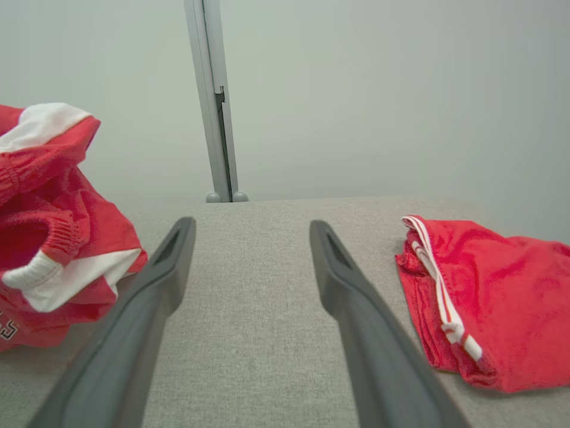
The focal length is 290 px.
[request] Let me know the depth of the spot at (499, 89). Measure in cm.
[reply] In this image, the depth of the spot at (499, 89) is roughly 60.9 centimetres.
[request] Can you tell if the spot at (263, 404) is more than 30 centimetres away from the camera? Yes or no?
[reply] no
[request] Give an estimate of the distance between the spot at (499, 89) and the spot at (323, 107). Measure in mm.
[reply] The spot at (499, 89) and the spot at (323, 107) are 351 millimetres apart.
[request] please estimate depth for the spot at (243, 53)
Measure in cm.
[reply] The spot at (243, 53) appears at a camera distance of 57.4 centimetres.
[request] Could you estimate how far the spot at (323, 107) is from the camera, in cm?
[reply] In camera coordinates, the spot at (323, 107) has a depth of 63.0 centimetres.
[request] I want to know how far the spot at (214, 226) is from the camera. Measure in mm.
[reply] Along the camera's viewing axis, the spot at (214, 226) is 377 millimetres out.
